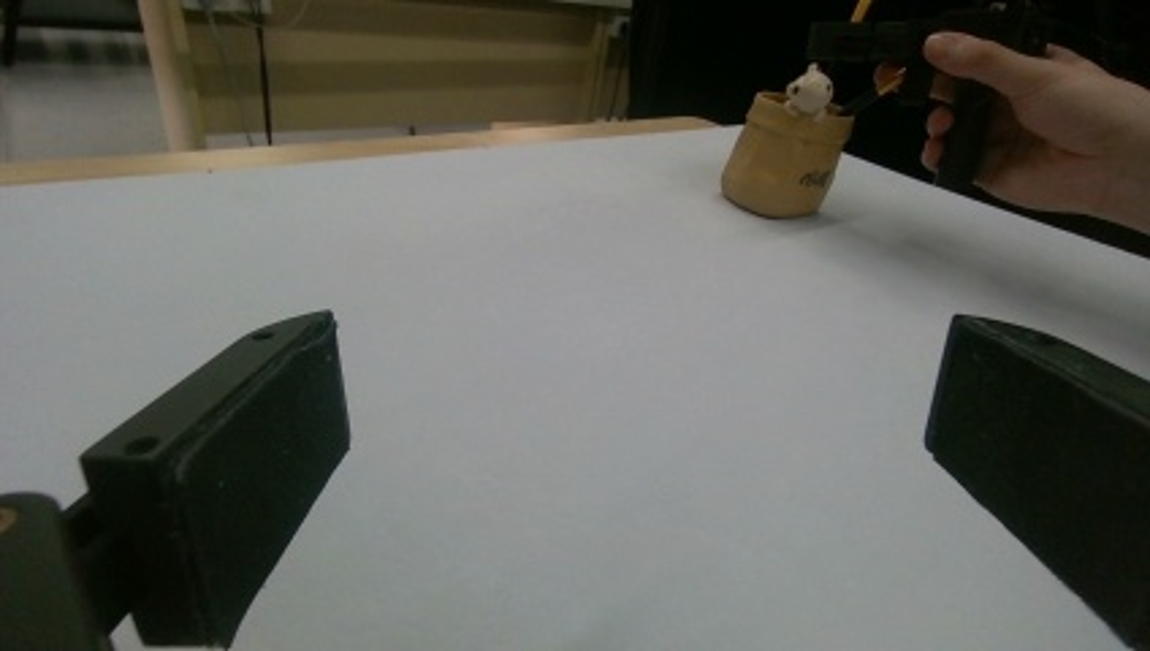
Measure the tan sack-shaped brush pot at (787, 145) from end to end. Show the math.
True size ≈ 7.3 cm
Endpoints: (762, 215), (801, 114)
Size in pixels = √((801 - 762)² + (215 - 114)²) = 108 px
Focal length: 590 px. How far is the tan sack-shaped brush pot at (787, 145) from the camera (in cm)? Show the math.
Depth = focal length · true size / size in pixels = 590 · 7.3 / 108 = 39.9 cm
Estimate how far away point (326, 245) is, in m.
0.31
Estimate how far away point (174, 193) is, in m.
0.33
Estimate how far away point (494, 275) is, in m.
0.31
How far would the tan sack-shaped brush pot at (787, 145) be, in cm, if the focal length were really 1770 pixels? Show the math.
Depth = focal length · true size / size in pixels = 1770 · 7.3 / 108 = 119.6 cm
